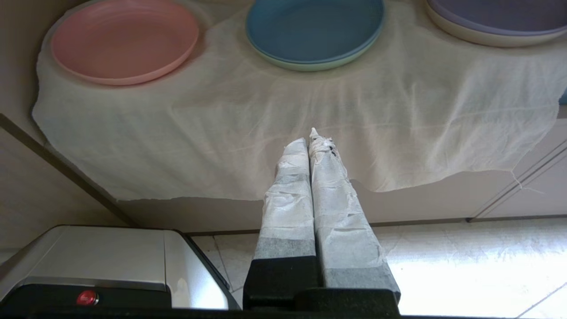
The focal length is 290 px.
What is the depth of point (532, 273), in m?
0.663
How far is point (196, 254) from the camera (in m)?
0.495
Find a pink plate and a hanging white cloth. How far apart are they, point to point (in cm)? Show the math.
Pink plate: at (125, 40), depth ≈ 43.3 cm
Hanging white cloth: at (310, 115), depth ≈ 38.5 cm
Difference across the image ≈ 30.5 cm
Depth difference = 43.3 − 38.5 = 4.8 cm
Total distance = √(difference across the image² + depth difference²) = √(30.5² + 4.8²) = 30.9 cm
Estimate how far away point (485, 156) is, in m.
0.466
